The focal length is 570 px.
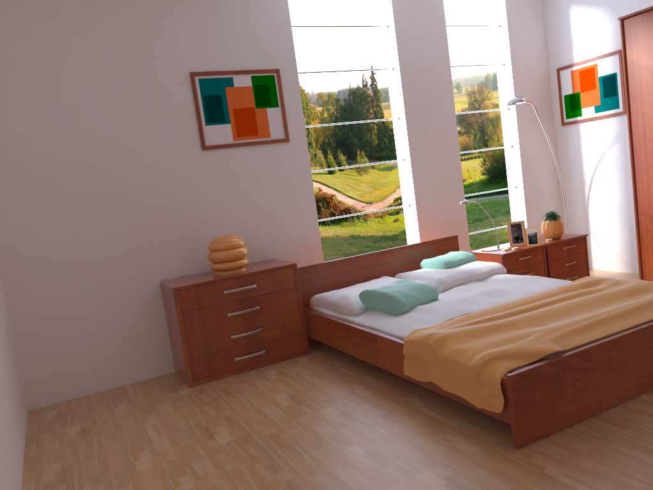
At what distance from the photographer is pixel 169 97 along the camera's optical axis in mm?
3709

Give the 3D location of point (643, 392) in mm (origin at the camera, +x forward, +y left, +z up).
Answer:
(2500, -1400, -650)

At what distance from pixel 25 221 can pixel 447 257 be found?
9.09 feet

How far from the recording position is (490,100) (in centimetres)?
690

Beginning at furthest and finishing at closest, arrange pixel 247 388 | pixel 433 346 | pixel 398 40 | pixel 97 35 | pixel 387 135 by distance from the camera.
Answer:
pixel 387 135
pixel 398 40
pixel 97 35
pixel 247 388
pixel 433 346

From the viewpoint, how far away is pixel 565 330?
8.16 ft

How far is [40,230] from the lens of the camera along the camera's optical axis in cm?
340

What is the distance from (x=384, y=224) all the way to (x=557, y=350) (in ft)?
15.1

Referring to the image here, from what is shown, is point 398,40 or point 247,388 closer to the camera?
point 247,388

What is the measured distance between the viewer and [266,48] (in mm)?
3994

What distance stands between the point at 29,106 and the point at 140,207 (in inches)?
33.8

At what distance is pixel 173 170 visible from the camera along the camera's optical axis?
12.3 feet

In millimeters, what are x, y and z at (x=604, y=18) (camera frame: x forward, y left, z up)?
(4650, -2289, 1864)

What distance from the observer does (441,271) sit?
153 inches

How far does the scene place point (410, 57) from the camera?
14.9 ft

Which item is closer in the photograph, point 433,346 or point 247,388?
point 433,346

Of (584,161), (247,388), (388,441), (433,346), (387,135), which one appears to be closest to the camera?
(388,441)

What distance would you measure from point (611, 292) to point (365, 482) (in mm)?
1721

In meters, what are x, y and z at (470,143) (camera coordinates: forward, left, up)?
(6.93, -1.77, 1.25)

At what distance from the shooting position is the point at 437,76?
4.66 m

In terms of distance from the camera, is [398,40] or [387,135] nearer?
[398,40]

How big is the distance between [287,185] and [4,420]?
236 centimetres

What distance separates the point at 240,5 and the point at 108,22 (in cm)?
89
